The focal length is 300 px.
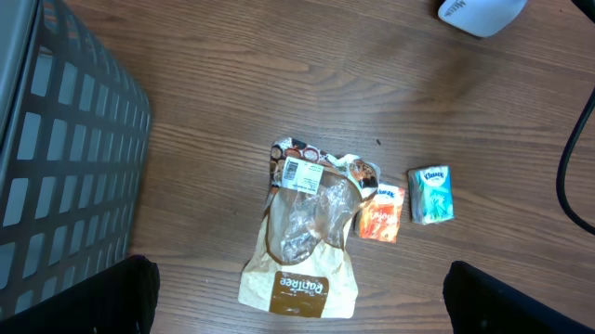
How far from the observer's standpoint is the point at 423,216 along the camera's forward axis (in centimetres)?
39.8

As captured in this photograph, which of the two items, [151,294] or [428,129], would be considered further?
[428,129]

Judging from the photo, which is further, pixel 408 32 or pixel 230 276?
pixel 408 32

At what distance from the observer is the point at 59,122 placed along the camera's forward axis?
0.191m

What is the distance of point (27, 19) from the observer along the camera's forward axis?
14.9 cm

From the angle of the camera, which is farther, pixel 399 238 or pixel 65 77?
pixel 399 238

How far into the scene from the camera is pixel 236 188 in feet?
1.311

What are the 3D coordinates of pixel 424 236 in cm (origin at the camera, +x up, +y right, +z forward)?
(-9.6, 17.6, 42.3)

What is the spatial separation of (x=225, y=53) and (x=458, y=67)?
32.9 cm

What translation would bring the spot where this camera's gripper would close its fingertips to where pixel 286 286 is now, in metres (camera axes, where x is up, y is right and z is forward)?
(-0.113, -0.015, 0.278)

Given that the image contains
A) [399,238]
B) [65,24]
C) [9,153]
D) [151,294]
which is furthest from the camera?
[399,238]

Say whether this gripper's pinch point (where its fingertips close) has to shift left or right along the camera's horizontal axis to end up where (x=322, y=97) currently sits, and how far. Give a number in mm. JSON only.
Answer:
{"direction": "right", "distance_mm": 32}

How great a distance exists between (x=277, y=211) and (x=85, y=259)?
7.90 inches

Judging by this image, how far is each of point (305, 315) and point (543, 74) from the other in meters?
0.486

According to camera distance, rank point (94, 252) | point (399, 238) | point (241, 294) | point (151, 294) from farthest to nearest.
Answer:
point (399, 238) → point (241, 294) → point (94, 252) → point (151, 294)

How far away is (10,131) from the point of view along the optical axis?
0.150m

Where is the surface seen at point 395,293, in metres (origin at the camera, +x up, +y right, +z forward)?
(-0.175, 0.134, 0.419)

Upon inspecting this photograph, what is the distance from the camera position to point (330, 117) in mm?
412

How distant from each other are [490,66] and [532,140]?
0.126m

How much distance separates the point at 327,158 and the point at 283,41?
169 millimetres

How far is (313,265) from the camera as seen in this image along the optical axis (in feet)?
1.230

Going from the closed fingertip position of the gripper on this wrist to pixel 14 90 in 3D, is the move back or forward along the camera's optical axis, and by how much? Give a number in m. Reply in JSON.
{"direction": "forward", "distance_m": 0.054}

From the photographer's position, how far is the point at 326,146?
41.2 cm

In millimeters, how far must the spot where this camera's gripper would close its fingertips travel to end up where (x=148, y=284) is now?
46

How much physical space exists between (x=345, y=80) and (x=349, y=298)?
29.1 cm

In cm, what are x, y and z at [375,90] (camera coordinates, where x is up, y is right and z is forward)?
(10.8, 10.5, 41.8)

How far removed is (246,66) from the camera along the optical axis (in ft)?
1.320
